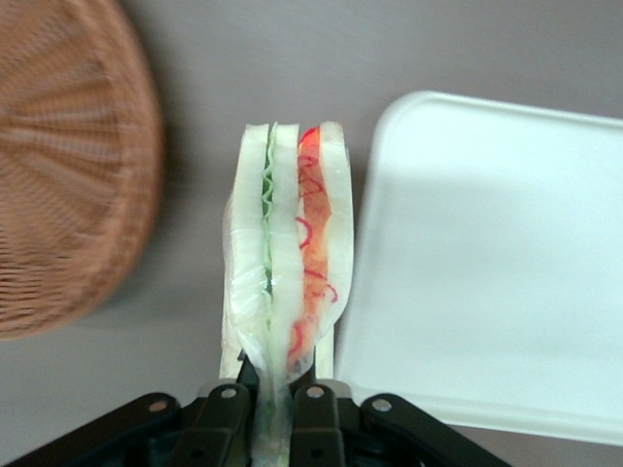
Say which is more distant from the camera: the spot at pixel (109, 323) or the sandwich at (286, 290). Probably the spot at pixel (109, 323).
camera to the spot at pixel (216, 236) distance pls
(Unit: centimeters) A rough figure will do. That's 31 cm.
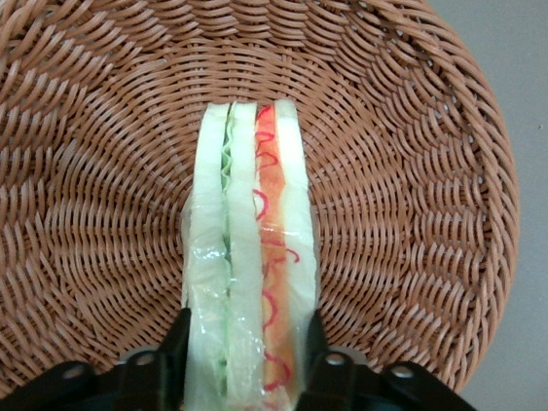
Say which is more distant from the camera: the sandwich at (248, 279) or the spot at pixel (415, 313). Probably the spot at pixel (415, 313).
camera to the spot at pixel (539, 330) distance pls
(Unit: centimeters) A rough figure will do. That's 25 cm.
